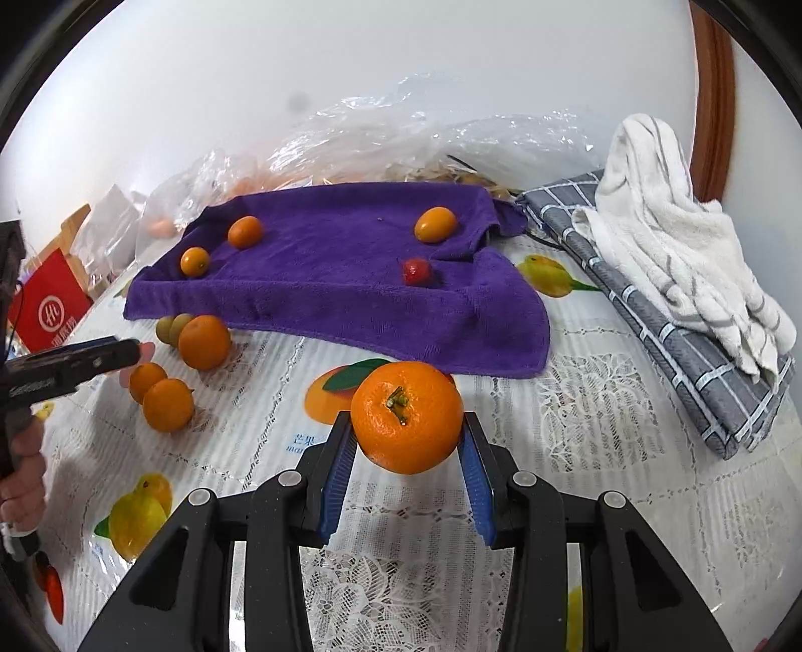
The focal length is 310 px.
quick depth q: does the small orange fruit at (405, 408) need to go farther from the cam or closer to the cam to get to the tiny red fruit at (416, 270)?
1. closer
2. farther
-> 2
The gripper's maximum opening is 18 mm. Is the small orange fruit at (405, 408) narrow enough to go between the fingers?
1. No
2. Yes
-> 1
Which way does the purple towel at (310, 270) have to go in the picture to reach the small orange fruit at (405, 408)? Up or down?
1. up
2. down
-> 2
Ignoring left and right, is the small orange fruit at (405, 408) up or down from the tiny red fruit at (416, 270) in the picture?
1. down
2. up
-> 1
